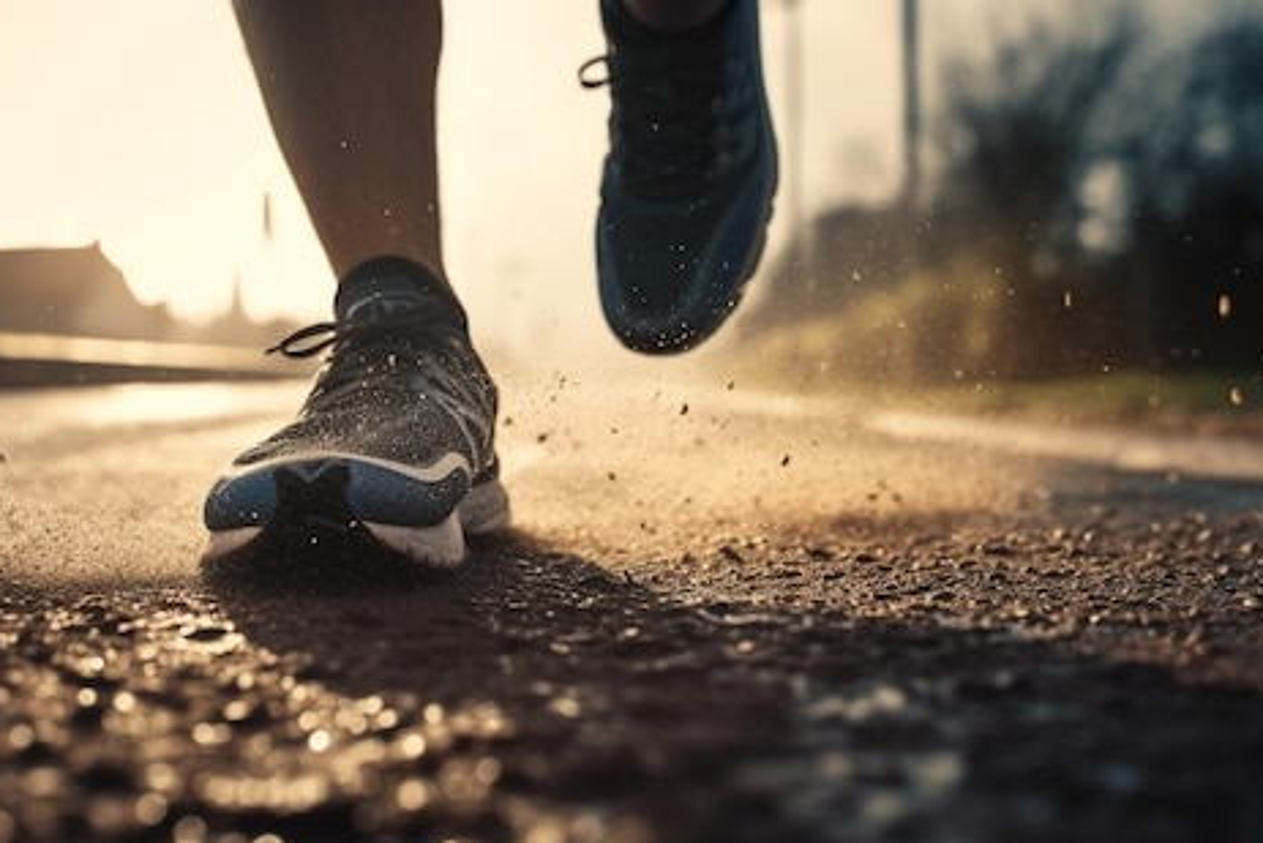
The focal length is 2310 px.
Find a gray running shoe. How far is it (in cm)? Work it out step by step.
Pixel: (375, 432)
Opposite edges: (293, 549), (459, 306)
Apparent span = √((459 - 293)² + (549 - 306)²) = 294 px
Physical span ≈ 13.5 cm
Depth = focal length × physical span / apparent span = 2310 × 13.5 / 294 = 106.1 cm
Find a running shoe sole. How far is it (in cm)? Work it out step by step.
Pixel: (358, 506)
Opposite edges: (208, 506), (508, 508)
Apparent span = √((508 - 208)² + (508 - 506)²) = 300 px
Physical span ≈ 13.0 cm
Depth = focal length × physical span / apparent span = 2310 × 13.0 / 300 = 100.1 cm
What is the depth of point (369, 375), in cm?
111.6
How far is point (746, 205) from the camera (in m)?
1.23
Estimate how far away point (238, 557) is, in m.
1.03
